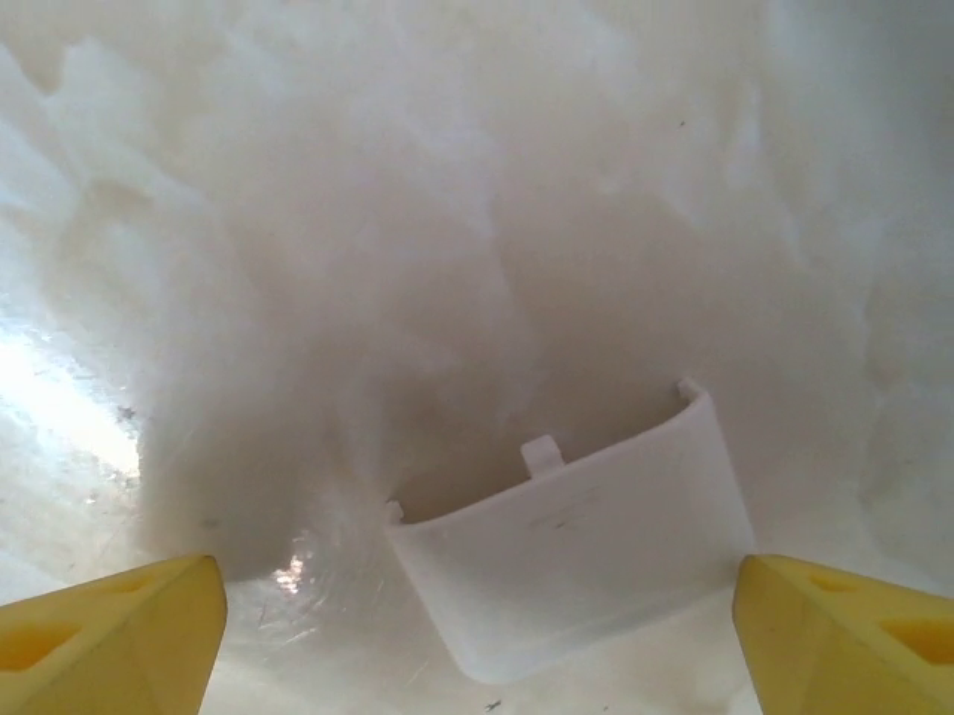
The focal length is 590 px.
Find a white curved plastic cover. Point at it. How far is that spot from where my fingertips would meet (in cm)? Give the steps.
Where the fingertips would meet: at (481, 585), depth ≈ 9.3 cm
White curved plastic cover: at (614, 536), depth ≈ 9.5 cm
Forward = object depth − fingertip depth = 9.5 − 9.3 = 0.2 cm
Right of the fingertips ≈ 2.2 cm
Down from the fingertips ≈ -0.7 cm
Distance = √(forward² + right² + down²) = √(0.2² + 2.2² + (-0.7)²) = 2.3 cm
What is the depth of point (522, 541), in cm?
9.4
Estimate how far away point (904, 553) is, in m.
0.107
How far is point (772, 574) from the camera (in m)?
0.083
